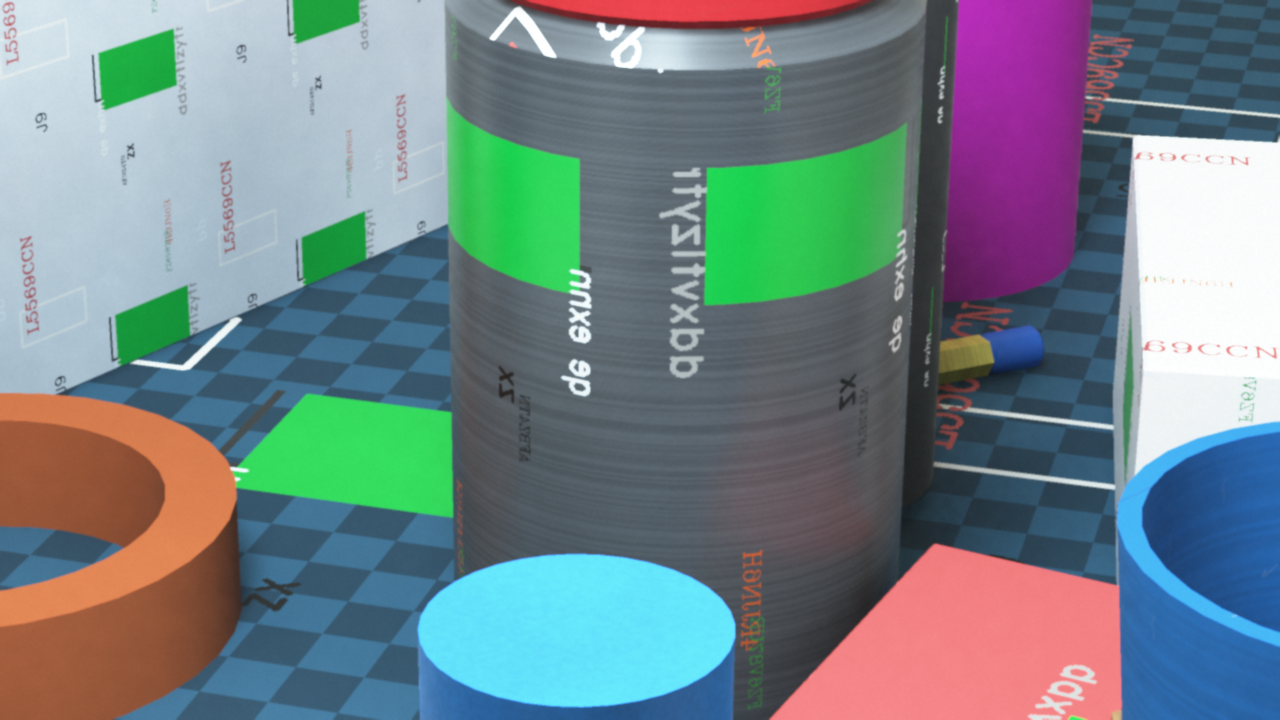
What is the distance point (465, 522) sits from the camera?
0.535 m

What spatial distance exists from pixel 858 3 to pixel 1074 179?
27.0cm

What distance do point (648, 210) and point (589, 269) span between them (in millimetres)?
15

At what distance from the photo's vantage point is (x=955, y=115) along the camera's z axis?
2.345ft

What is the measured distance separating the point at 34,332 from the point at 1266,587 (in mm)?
345

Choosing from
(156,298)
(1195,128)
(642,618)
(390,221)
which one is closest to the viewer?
(642,618)

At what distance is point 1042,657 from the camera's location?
1.632 feet

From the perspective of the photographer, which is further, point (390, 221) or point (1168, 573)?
point (390, 221)

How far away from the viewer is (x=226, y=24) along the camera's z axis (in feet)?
2.269

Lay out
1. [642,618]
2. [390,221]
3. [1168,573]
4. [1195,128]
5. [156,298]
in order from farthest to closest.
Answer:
1. [1195,128]
2. [390,221]
3. [156,298]
4. [1168,573]
5. [642,618]

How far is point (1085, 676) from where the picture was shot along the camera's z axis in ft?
1.613

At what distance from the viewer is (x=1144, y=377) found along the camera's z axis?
54.1cm

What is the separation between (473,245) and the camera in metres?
0.509

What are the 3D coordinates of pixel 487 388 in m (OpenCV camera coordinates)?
(-0.026, 0.005, 0.516)

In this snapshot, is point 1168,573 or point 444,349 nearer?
point 1168,573

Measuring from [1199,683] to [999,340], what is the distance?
0.340 metres

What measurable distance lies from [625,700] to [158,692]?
296 mm

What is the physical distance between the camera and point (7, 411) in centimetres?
61.2

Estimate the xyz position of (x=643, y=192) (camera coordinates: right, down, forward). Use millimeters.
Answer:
(1, -27, 484)

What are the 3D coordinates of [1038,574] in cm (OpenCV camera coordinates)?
(7.0, 3.7, 52.5)

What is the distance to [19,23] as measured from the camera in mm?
640

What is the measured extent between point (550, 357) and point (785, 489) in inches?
1.81

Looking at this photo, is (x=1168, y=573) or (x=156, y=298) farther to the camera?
(x=156, y=298)
